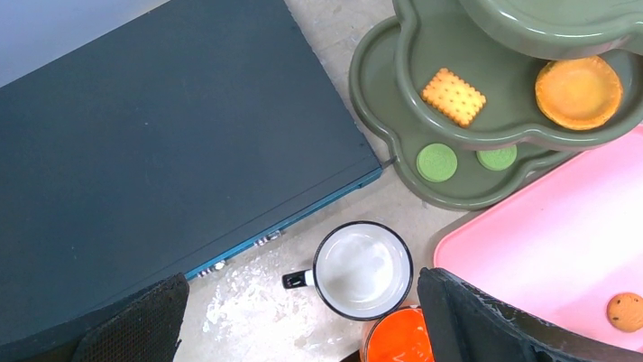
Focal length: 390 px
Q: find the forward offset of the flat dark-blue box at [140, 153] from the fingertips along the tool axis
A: 245 mm
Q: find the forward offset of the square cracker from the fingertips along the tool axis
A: 199 mm
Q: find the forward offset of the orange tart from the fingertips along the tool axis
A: 187 mm
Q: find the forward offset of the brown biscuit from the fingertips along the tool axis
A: 121 mm
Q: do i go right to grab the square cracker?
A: yes
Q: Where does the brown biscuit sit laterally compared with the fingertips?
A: 337 mm to the right
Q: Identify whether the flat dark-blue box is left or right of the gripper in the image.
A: left
